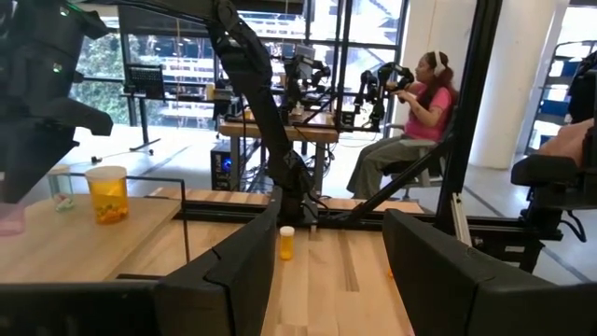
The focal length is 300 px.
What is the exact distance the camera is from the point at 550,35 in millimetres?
3713

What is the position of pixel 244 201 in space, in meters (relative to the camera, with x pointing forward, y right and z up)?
(0.823, -0.154, -0.083)

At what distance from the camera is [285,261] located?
57.8 cm

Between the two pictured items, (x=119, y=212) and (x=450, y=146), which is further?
(x=450, y=146)

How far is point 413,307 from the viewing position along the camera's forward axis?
3.28 inches

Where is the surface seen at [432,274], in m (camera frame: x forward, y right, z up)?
(0.073, 0.032, -0.025)

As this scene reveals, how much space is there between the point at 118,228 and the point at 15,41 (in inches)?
8.62

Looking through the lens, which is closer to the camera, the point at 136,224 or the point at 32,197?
the point at 32,197

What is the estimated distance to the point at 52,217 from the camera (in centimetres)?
39.0

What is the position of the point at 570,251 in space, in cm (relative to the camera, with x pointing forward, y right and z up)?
(236.9, 213.1, -64.1)

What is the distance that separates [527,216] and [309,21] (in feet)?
11.65

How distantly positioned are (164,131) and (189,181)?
1580 millimetres

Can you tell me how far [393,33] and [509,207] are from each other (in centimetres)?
245.1

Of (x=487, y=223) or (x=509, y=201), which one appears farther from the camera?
(x=509, y=201)

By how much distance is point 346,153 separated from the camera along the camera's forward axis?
4.04 m

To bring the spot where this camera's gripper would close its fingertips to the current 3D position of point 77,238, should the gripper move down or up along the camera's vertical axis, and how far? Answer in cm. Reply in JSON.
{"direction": "down", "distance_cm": 6.0}

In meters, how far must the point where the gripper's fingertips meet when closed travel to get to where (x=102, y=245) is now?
0.34

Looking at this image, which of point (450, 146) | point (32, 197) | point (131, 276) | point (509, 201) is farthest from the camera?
point (509, 201)

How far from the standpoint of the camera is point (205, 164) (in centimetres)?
352.8

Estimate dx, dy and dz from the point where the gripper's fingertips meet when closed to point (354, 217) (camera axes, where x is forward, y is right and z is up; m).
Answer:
(0.611, 0.117, -0.091)

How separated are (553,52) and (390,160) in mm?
3249

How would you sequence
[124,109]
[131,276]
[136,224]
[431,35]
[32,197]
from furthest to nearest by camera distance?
1. [124,109]
2. [431,35]
3. [131,276]
4. [136,224]
5. [32,197]

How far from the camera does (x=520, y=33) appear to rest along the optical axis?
143.21 inches

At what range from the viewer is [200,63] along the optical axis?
3908mm

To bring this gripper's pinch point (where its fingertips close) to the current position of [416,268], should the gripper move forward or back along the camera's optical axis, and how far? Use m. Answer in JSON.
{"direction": "back", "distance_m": 0.028}

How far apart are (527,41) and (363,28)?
1.99 metres

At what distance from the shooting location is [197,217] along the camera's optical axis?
2.341 feet
